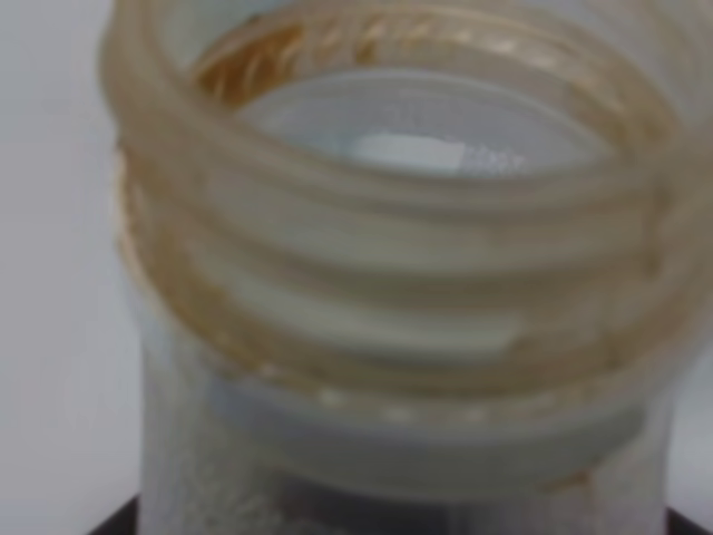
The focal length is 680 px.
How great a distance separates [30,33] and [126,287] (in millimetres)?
154

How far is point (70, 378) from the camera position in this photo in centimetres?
17.1

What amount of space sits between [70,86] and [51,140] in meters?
0.034

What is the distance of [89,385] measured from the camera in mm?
170

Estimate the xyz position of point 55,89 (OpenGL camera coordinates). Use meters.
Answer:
(-0.114, 0.067, -0.257)

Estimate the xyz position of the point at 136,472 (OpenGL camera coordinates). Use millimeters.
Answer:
(-50, -46, -154)

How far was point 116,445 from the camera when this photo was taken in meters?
0.158

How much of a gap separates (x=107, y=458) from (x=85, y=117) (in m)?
0.137

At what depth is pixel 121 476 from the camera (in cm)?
15.3

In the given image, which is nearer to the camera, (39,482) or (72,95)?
(39,482)

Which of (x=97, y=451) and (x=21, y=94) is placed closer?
(x=97, y=451)

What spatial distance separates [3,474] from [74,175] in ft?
0.343

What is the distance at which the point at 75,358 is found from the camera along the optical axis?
0.575 ft

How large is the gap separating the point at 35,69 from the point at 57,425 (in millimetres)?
163

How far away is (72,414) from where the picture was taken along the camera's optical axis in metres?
0.164

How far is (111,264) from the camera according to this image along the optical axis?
7.76 inches

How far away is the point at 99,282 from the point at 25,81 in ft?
0.373

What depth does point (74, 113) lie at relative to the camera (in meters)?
0.247

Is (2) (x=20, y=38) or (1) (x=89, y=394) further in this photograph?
(2) (x=20, y=38)

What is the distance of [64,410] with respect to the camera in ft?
0.541

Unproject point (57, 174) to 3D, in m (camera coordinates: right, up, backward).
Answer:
(-0.099, 0.031, -0.224)
